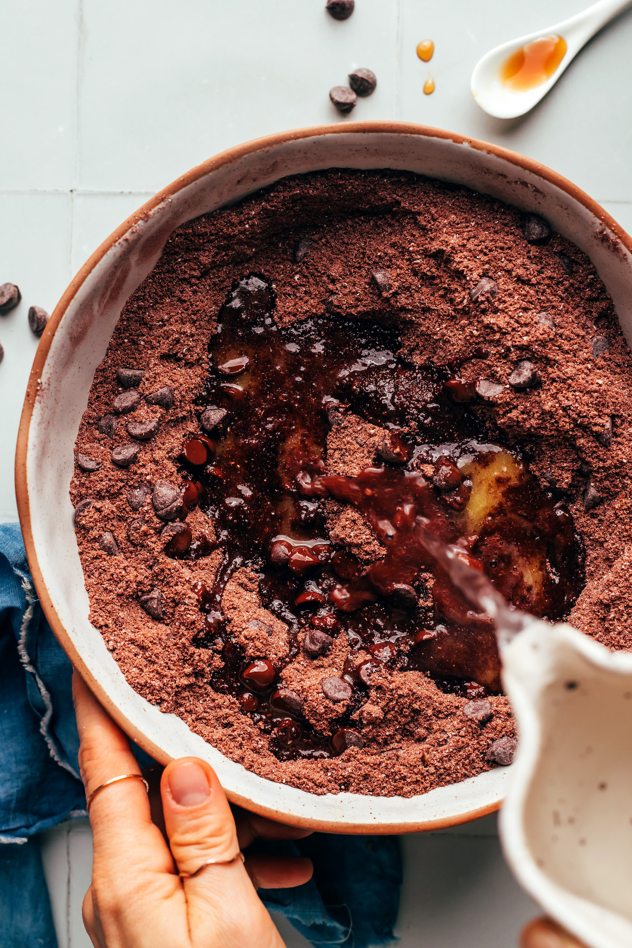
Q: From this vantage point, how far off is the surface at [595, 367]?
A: 12.0 inches
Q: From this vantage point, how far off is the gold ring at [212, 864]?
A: 10.7 inches
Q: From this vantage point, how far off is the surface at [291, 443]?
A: 12.6 inches
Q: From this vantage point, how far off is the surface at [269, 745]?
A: 12.0 inches
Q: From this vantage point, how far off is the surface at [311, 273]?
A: 12.5 inches
